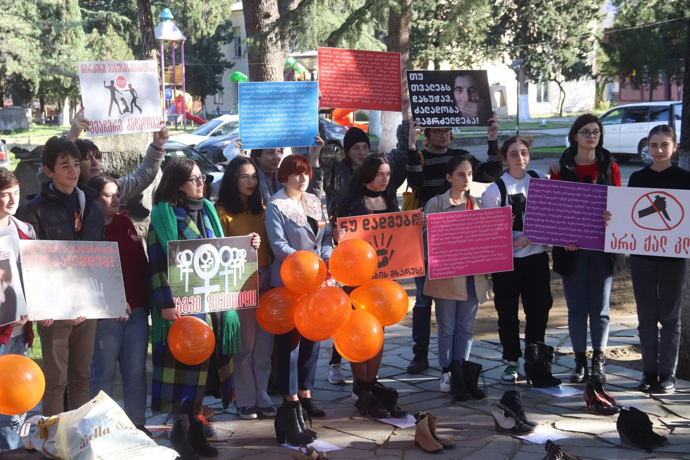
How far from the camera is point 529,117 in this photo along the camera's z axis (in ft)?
139

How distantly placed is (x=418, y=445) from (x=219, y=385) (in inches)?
53.9

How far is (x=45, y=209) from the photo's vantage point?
4148mm

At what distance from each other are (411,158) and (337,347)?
69.1 inches

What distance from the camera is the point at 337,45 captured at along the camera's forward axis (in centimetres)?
1191

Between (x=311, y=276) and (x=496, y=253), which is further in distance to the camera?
(x=496, y=253)

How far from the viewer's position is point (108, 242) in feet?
13.6

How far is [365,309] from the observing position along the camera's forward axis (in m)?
4.64

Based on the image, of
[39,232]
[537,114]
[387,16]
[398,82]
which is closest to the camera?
[39,232]

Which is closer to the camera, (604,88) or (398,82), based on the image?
(398,82)

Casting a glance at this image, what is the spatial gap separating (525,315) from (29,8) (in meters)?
37.1

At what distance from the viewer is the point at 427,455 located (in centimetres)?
423

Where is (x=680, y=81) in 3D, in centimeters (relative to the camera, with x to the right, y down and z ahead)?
(1364, -602, 2803)

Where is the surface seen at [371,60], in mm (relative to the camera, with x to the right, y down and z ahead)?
(231, -1501, 6105)

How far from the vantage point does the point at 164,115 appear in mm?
5742

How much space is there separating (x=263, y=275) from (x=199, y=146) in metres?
15.1

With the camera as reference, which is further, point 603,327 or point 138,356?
point 603,327

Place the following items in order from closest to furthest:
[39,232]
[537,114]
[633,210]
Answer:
[39,232] → [633,210] → [537,114]

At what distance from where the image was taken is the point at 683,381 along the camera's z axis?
17.8ft

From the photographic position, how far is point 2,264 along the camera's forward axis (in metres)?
3.85

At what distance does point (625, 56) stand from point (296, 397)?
26.7 meters

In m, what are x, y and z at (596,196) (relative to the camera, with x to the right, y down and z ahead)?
(1.89, -0.25, 5.20)

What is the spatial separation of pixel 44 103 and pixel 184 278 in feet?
175
